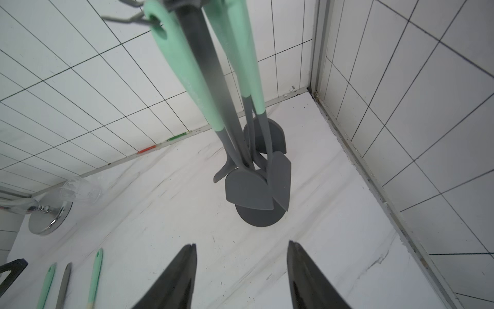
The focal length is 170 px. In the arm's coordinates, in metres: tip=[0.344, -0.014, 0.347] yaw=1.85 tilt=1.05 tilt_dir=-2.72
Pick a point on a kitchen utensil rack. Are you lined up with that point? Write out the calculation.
Kitchen utensil rack: at (254, 219)
Going straight down, the gripper lands at: (277, 269)
Error right in the image ≈ -0.045 m
Error up in the image ≈ 0.097 m
Image right, in the arm's axes = (cos(yaw), sin(yaw)) = (cos(1.85), sin(1.85)) = (-0.276, 0.961)
Image up, in the arm's axes = (-sin(yaw), cos(yaw)) = (-0.961, -0.276)
Move = error right × image right + error up × image up = -0.045 × (-0.276, 0.961) + 0.097 × (-0.961, -0.276) = (-0.081, -0.070) m
Target = tip + move = (0.344, -0.014) + (-0.081, -0.070) = (0.263, -0.084) m
Distance to move = √((-0.081)² + (-0.070)²) = 0.107 m
Lined up (within 0.02 m)? 0.107 ≥ 0.02, so no
